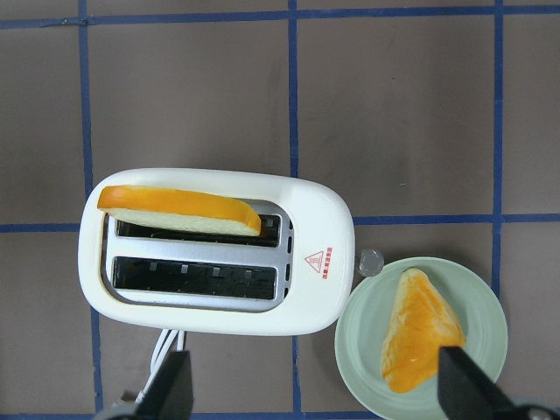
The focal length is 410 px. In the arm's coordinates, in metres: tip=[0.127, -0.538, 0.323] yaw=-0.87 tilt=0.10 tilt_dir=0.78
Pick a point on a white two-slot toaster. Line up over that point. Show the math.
White two-slot toaster: pixel (281, 282)
Spot straight below the gripper: (299, 281)
Offset right in the picture ≈ -0.014 m
Offset up in the picture ≈ -0.001 m
Picture right, in the arm's axes = (cos(yaw), sin(yaw)) = (cos(-0.87), sin(-0.87)) = (0.645, -0.764)
Picture up, in the arm's axes = (-sin(yaw), cos(yaw)) = (0.764, 0.645)
Move = offset right * picture right + offset up * picture up = -0.014 * (0.645, -0.764) + (-0.001) * (0.764, 0.645) = (-0.010, 0.010) m
Goal = tip + move = (0.127, -0.538) + (-0.010, 0.010) = (0.117, -0.528) m
Length of the move = sqrt((-0.010)^2 + 0.010^2) = 0.014 m
Lined up before moving (within 0.02 m)? 0.014 < 0.02, so yes
